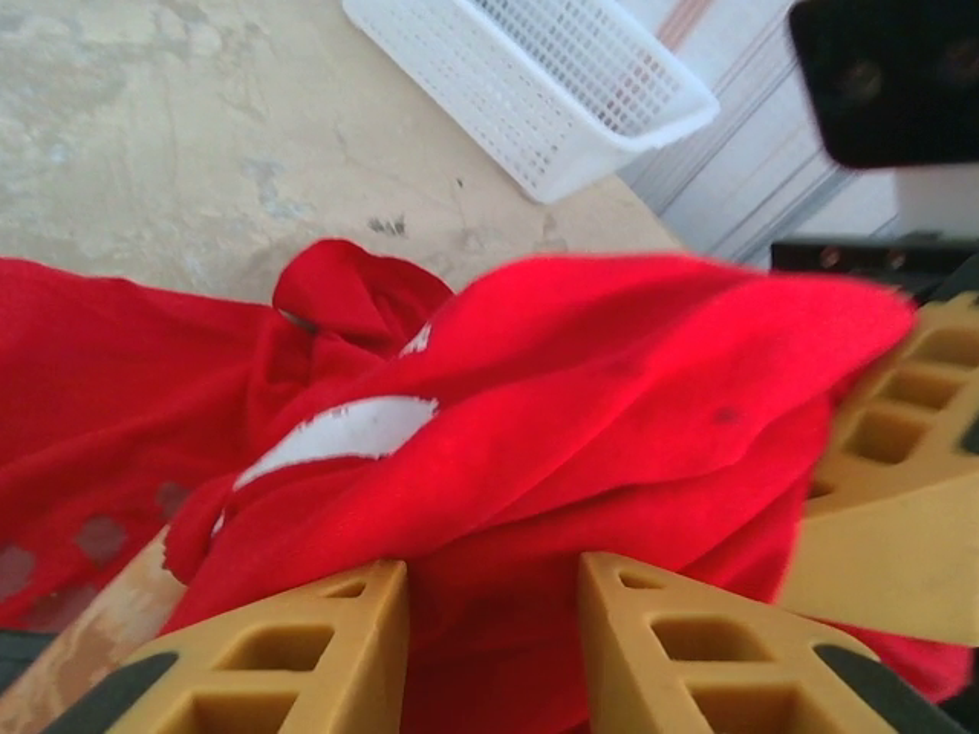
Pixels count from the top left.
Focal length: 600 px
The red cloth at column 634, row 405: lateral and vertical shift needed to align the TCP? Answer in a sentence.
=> Lining up the fingers on the red cloth at column 634, row 405 means moving them 21 millimetres right and 29 millimetres up.
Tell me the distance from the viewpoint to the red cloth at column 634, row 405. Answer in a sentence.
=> The distance from the camera to the red cloth at column 634, row 405 is 86 millimetres.
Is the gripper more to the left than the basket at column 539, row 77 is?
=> Yes
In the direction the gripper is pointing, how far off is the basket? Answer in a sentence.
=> Along where the gripper points, the separation between its tips and the basket is 411 millimetres.
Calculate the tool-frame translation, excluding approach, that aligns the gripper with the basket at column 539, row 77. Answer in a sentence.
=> To center the basket at column 539, row 77 on the tool axis, the gripper moves 37 millimetres right and 69 millimetres up.
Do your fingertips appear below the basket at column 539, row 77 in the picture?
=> Yes.
